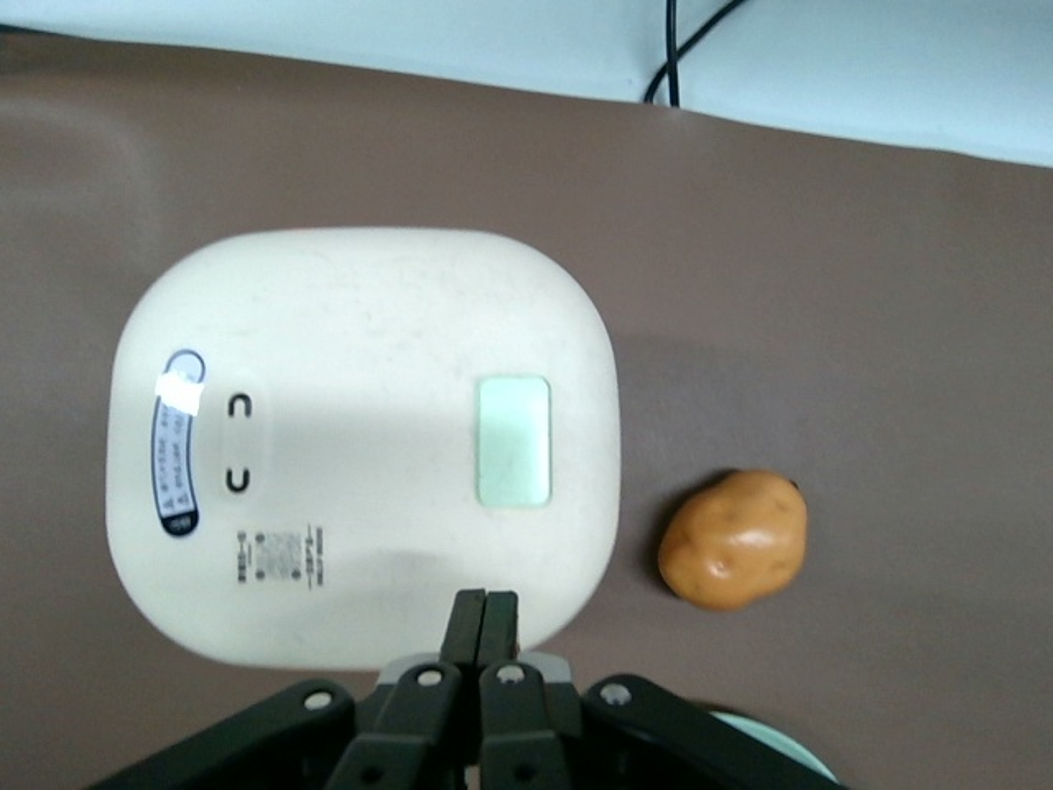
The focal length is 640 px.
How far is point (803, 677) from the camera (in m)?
0.392
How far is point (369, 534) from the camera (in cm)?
21.6
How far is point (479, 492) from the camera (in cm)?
21.6
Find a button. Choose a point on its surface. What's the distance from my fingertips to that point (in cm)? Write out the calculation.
Where the fingertips would meet: at (494, 613), depth ≈ 15.5 cm
Button: at (515, 438), depth ≈ 21.7 cm
Ahead = object depth − fingertip depth = 21.7 − 15.5 = 6.2 cm
Right of the fingertips ≈ 0.3 cm
Down from the fingertips ≈ -3.9 cm
Straight-line distance = √(ahead² + right² + down²) = √(6.2² + 0.3² + (-3.9)²) = 7.3 cm
